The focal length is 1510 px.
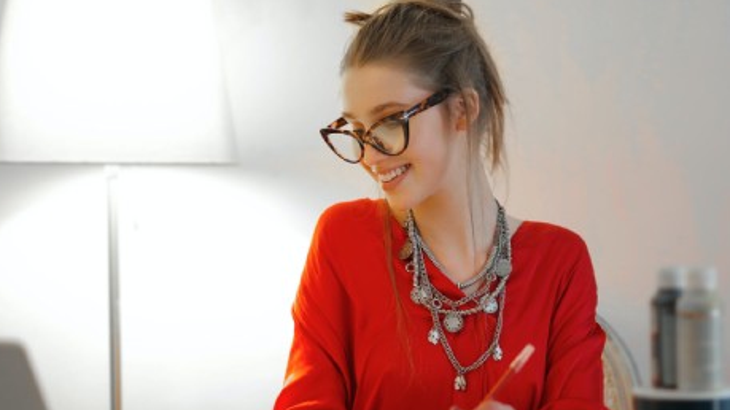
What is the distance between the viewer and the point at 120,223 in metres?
2.88

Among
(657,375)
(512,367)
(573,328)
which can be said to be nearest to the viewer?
(657,375)

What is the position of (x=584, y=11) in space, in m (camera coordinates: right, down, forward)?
(0.41, -0.36, 2.82)

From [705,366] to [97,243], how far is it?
1817 millimetres

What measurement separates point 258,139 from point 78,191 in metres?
0.36

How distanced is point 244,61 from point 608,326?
33.3 inches

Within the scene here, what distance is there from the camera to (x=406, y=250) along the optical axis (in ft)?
6.77

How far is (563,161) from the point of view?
2.83 m

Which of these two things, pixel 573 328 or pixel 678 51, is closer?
pixel 573 328

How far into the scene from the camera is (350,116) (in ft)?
6.43

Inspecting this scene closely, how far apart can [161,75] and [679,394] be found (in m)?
1.42

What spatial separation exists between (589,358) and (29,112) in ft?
3.40

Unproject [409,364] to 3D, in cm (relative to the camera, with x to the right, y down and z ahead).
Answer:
(6, 21, 199)

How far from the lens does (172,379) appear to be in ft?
9.50

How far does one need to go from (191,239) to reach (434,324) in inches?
38.3

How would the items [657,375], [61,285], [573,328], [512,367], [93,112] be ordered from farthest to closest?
[61,285], [93,112], [573,328], [512,367], [657,375]

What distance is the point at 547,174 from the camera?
284 cm

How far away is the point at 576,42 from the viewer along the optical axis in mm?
2824

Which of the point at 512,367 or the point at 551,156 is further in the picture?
the point at 551,156

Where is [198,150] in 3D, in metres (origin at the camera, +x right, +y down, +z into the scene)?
(-0.28, -0.09, 2.51)

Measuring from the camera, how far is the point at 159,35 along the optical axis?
2490 millimetres

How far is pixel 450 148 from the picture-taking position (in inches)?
80.3

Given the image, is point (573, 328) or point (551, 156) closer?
point (573, 328)
